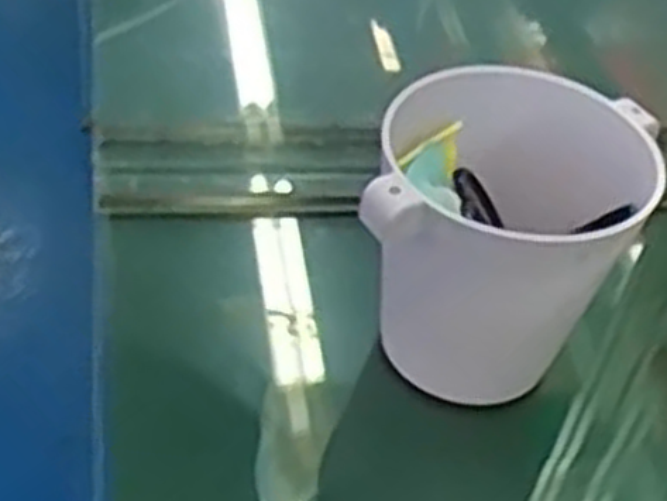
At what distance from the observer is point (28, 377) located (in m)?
1.502

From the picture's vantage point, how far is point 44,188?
67.42 inches

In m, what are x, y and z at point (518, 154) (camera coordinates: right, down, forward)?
(0.103, -0.053, 0.639)

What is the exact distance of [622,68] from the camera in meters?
1.613

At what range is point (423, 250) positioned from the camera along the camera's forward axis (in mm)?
565

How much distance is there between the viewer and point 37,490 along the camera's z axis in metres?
1.419

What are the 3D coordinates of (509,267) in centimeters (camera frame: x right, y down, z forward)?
(8.5, 0.9, 54.7)

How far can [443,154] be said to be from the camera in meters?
0.630

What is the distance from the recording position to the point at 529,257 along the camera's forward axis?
538mm

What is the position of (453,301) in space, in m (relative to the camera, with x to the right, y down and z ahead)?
(0.062, 0.027, 0.587)

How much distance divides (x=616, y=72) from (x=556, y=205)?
3.362 feet

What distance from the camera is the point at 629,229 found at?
549 millimetres

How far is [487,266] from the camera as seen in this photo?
55.2 cm

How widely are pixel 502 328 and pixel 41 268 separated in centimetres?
117.1

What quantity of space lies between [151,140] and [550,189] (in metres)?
0.291
